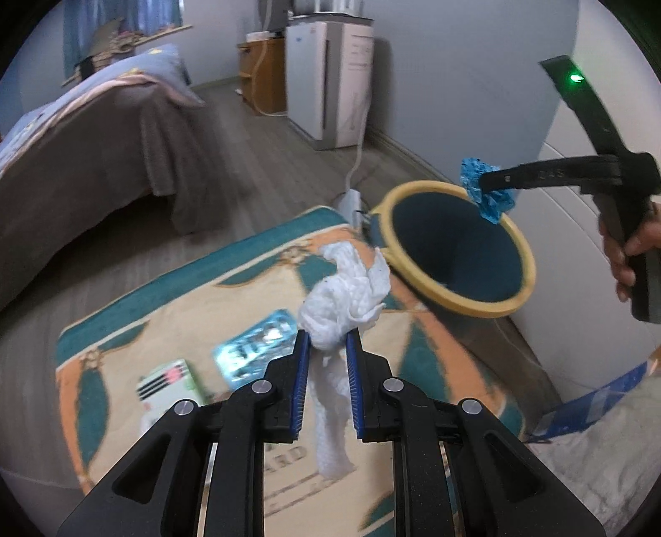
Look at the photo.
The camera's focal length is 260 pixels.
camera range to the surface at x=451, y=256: 20 inches
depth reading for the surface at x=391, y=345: 10 inches
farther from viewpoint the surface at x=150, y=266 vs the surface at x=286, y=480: the surface at x=150, y=266
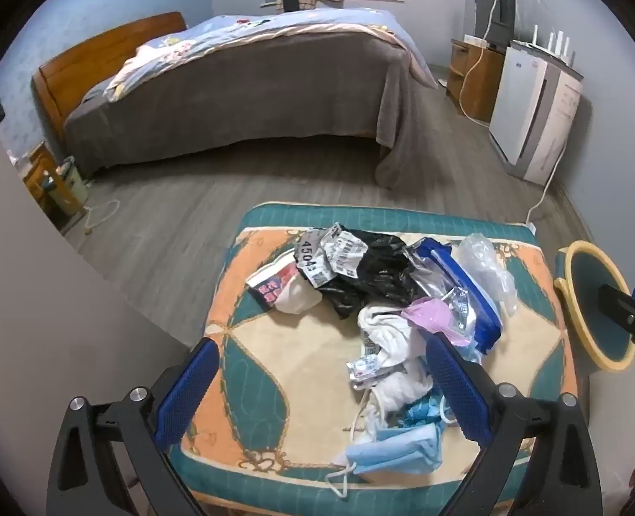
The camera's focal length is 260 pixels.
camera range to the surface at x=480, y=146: 39 inches
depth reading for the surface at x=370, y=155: 36 inches
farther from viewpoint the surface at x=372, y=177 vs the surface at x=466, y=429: the surface at x=372, y=177
